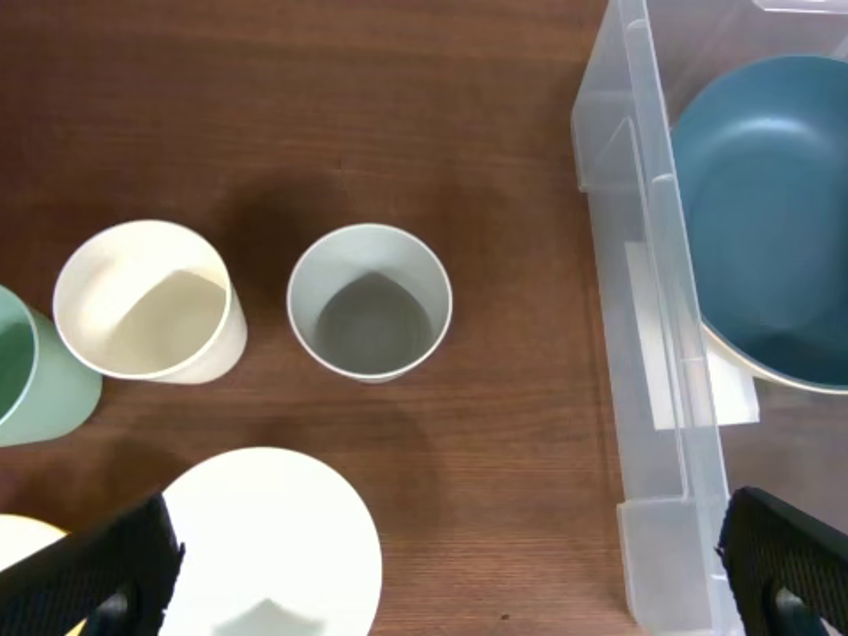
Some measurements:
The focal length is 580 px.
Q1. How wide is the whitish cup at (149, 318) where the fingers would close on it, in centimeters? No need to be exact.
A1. 8cm

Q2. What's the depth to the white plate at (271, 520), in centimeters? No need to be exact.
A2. 31cm

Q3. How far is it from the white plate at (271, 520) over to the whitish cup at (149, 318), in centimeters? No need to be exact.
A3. 13cm

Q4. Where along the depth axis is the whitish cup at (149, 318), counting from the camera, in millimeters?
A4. 326mm

